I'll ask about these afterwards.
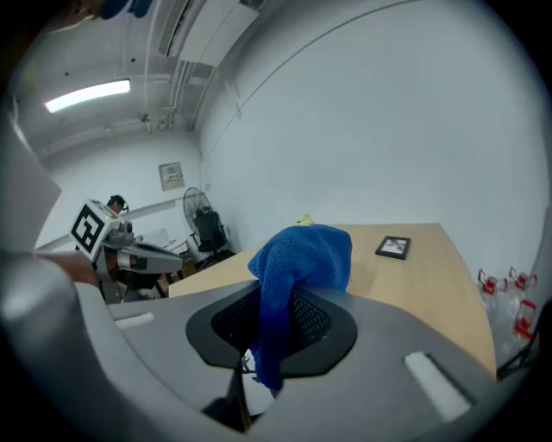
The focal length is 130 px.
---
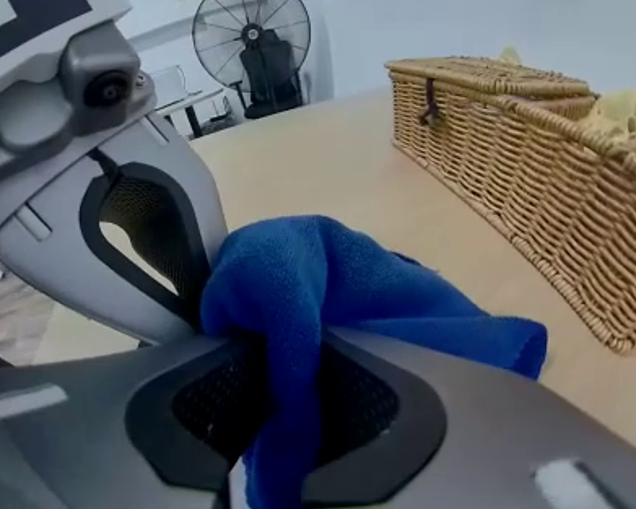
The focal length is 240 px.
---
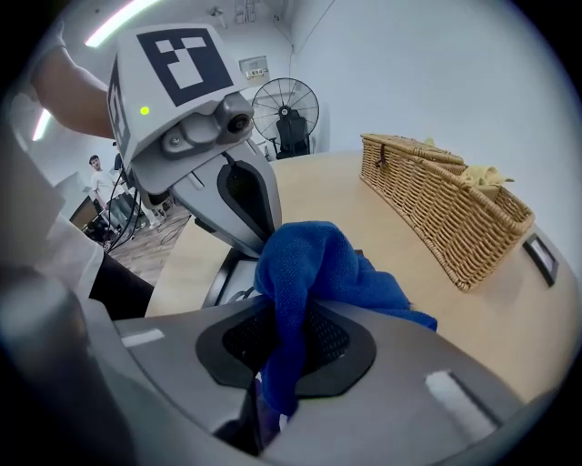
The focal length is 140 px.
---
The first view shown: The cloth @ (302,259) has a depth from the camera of 4 in.
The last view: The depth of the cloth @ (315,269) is 4 in.
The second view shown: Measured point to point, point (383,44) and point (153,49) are 87 in apart.
